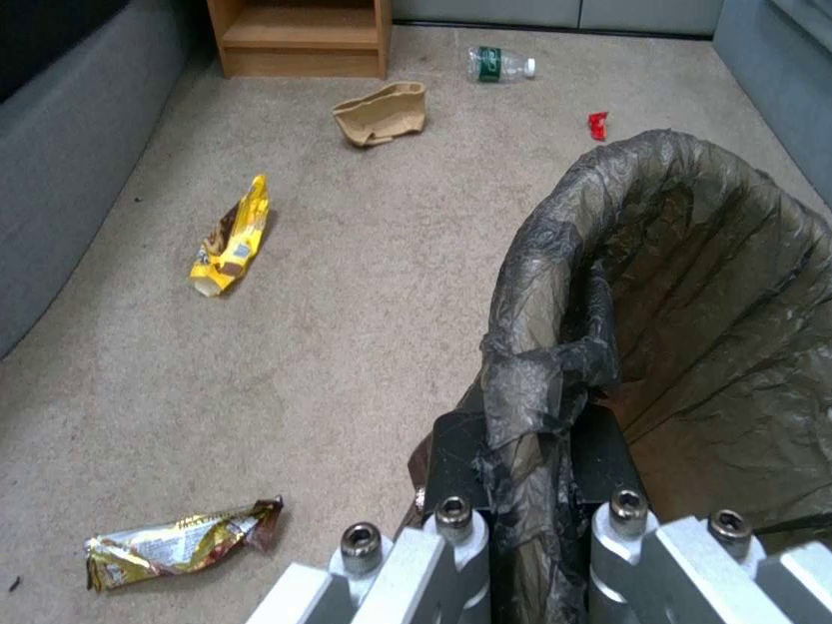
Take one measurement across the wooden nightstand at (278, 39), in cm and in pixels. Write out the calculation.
Physical size: about 41.4 cm
Edges: (216, 39), (390, 39)
Size in pixels = 390 - 216 = 174 px
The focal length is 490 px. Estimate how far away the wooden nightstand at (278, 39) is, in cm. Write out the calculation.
Distance = focal length * physical size / size in pixels = 490 * 41.4 / 174 = 116.6 cm
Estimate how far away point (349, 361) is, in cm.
70.6
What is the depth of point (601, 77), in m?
1.305
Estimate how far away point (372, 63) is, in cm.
121.9
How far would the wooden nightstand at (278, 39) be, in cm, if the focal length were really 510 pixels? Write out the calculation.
Distance = focal length * physical size / size in pixels = 510 * 41.4 / 174 = 121.3 cm
